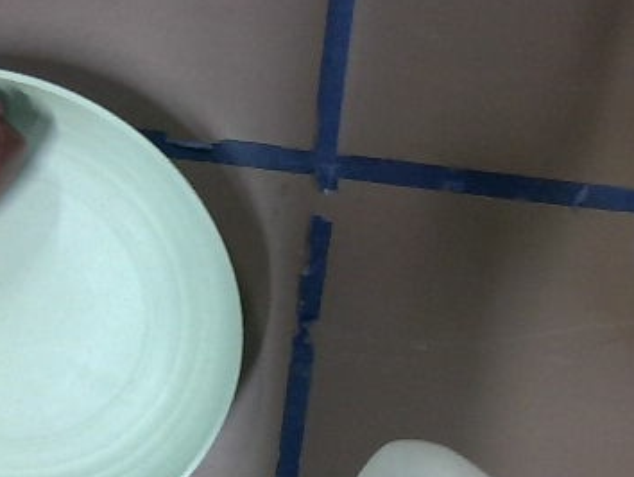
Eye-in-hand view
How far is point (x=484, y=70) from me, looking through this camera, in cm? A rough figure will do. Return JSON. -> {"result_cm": 33}
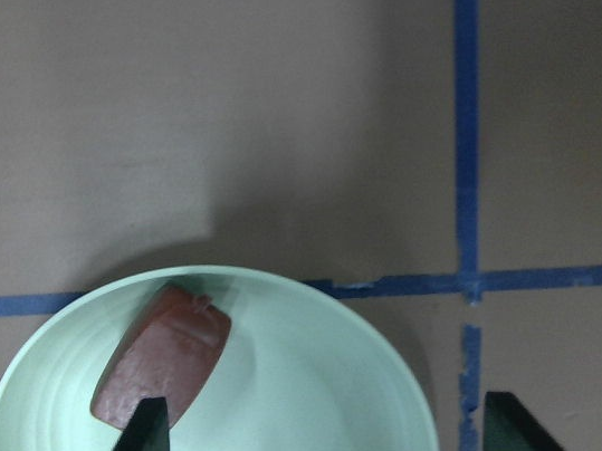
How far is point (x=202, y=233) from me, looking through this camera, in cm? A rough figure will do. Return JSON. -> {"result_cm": 23}
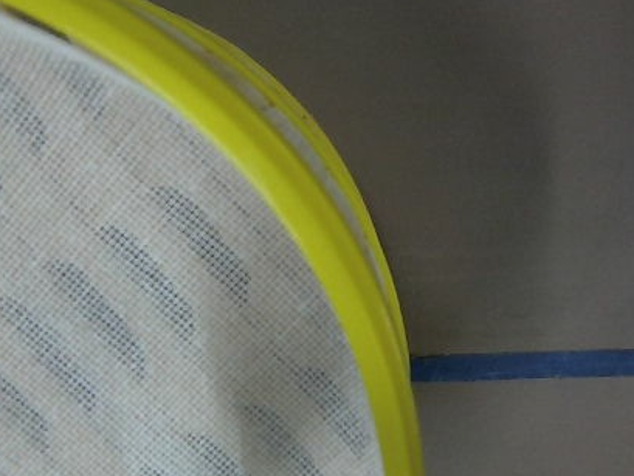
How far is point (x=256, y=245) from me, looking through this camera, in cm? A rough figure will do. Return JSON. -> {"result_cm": 14}
